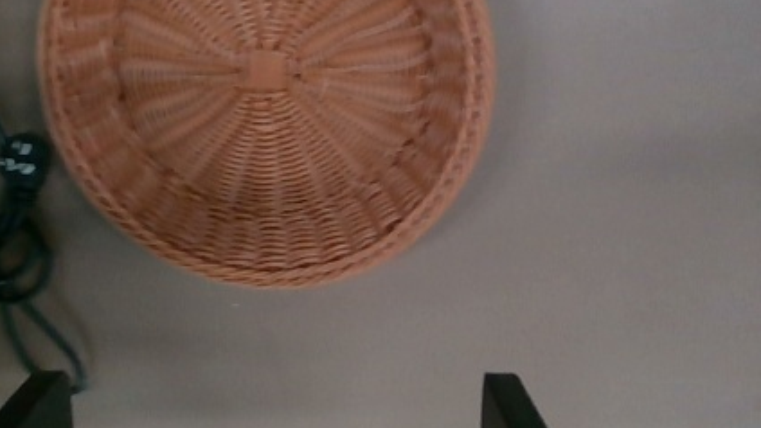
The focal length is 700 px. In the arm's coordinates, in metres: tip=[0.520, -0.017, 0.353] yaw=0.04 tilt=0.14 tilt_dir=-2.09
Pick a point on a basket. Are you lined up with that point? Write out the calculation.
Basket: pixel (265, 62)
Spot straight below the gripper: (349, 99)
Offset right in the image ≈ -0.057 m
Offset up in the image ≈ 0.027 m
Image right, in the arm's axes = (cos(yaw), sin(yaw)) = (cos(0.04), sin(0.04)) = (0.999, 0.040)
Image up, in the arm's axes = (-sin(yaw), cos(yaw)) = (-0.040, 0.999)
Move = offset right × image right + offset up × image up = -0.057 × (0.999, 0.040) + 0.027 × (-0.040, 0.999) = (-0.058, 0.025) m
Target = tip + move = (0.520, -0.017) + (-0.058, 0.025) = (0.462, 0.008) m
Length of the move = √((-0.058)² + 0.025²) = 0.063 m
Lined up (within 0.02 m)? 0.063 ≥ 0.02, so no
